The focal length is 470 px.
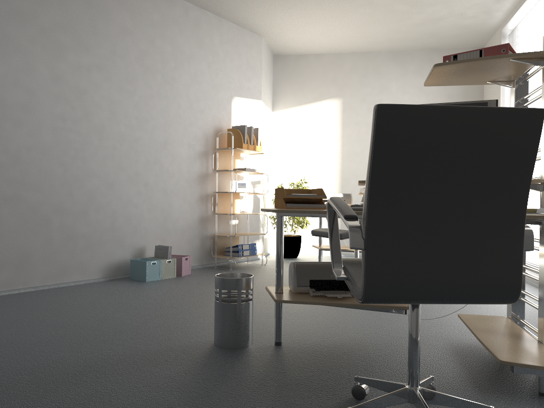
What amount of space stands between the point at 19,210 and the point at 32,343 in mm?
1720

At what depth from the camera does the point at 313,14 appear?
5.55 m

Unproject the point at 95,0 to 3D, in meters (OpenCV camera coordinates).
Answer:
(-1.63, -1.88, 4.36)

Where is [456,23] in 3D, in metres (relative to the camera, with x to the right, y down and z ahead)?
(2.25, -2.21, 5.74)

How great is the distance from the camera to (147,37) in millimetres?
4836

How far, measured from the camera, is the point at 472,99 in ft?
21.7

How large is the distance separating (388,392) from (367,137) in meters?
5.48

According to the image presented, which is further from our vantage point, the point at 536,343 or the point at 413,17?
the point at 413,17

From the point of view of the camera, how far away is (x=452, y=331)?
2.85m

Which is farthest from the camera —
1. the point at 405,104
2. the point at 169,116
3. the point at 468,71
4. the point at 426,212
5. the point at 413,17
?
the point at 413,17

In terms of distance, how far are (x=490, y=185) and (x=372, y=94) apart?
5.74m

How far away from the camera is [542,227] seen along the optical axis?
7.17 feet

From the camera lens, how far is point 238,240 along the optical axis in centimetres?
590

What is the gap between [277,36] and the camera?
6.32m

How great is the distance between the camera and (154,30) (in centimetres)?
491

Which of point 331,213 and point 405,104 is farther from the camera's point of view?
point 331,213

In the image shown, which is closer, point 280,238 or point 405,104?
point 405,104

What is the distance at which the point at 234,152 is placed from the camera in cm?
576

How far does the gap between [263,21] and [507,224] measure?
501cm

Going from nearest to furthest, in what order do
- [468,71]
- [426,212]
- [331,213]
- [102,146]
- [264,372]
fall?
[426,212], [331,213], [264,372], [468,71], [102,146]

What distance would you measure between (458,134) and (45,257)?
3699 mm

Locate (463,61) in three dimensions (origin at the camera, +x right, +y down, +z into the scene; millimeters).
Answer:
(931, -691, 2289)

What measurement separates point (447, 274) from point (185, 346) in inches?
60.8
